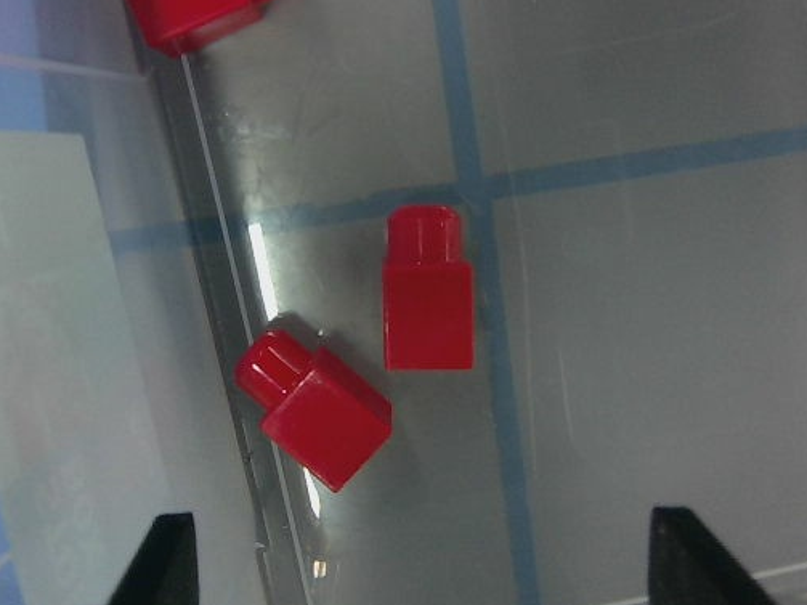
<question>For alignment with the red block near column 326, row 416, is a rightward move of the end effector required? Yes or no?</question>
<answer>no</answer>
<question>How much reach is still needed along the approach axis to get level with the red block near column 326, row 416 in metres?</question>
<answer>approx. 0.100 m</answer>
